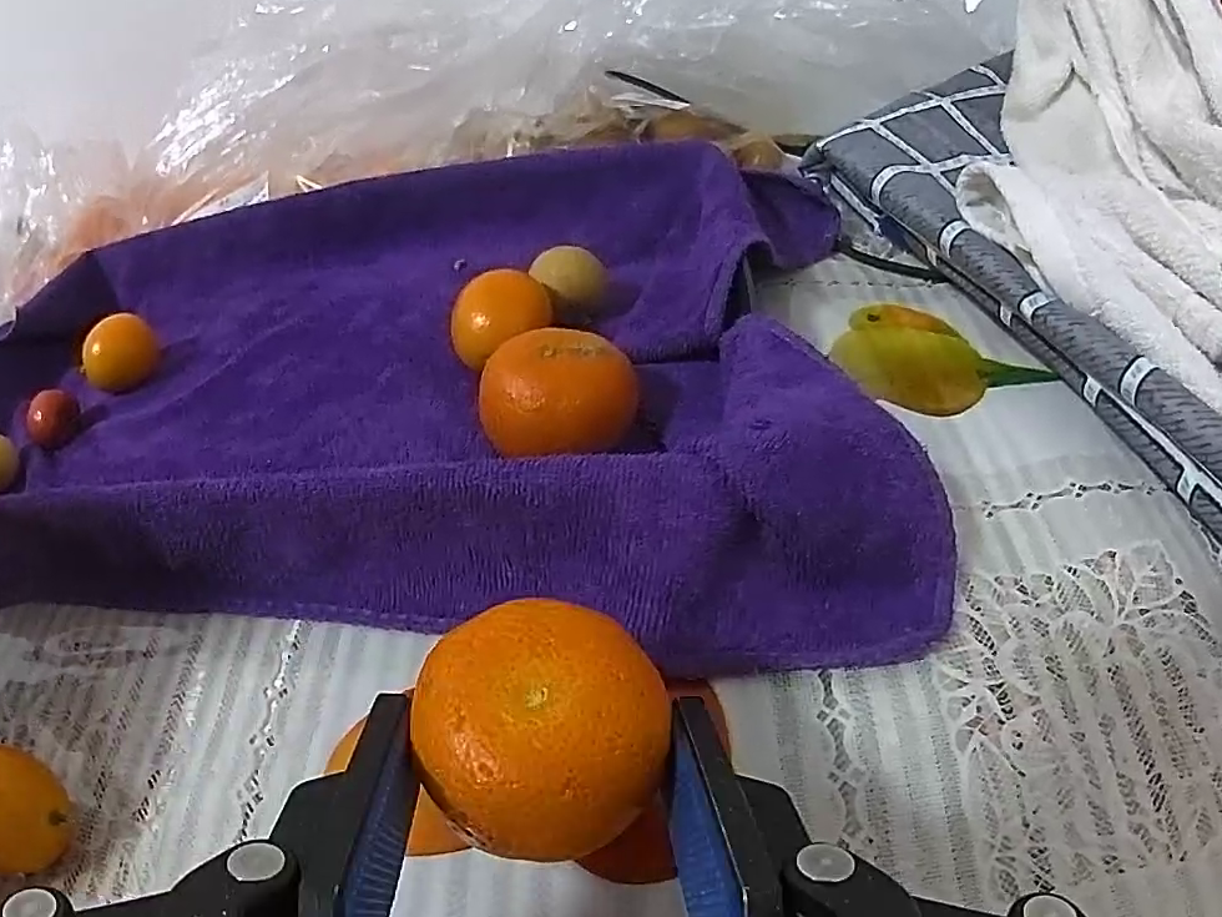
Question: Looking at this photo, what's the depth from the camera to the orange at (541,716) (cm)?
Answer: The orange at (541,716) lies at roughly 10.0 centimetres from the camera.

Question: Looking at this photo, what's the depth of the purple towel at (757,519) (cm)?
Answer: The purple towel at (757,519) lies at roughly 14.6 centimetres from the camera.

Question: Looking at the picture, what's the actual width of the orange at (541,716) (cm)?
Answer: Width-wise, the orange at (541,716) comes in at 3.6 centimetres.

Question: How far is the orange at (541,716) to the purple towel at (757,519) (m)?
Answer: Straight-line distance, the orange at (541,716) to the purple towel at (757,519): 0.067 metres.

